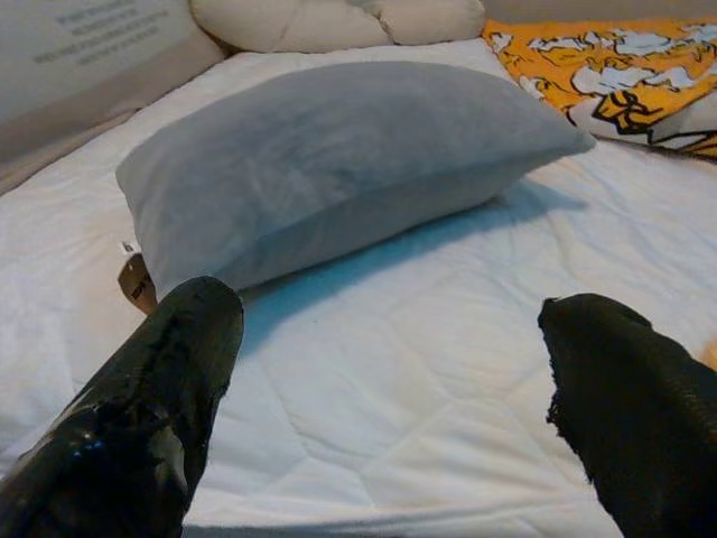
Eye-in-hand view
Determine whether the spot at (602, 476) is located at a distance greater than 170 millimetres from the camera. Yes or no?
no
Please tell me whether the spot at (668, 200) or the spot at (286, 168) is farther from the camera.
the spot at (668, 200)
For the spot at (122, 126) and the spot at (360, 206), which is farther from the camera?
the spot at (122, 126)
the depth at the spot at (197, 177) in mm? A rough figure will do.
around 310 millimetres
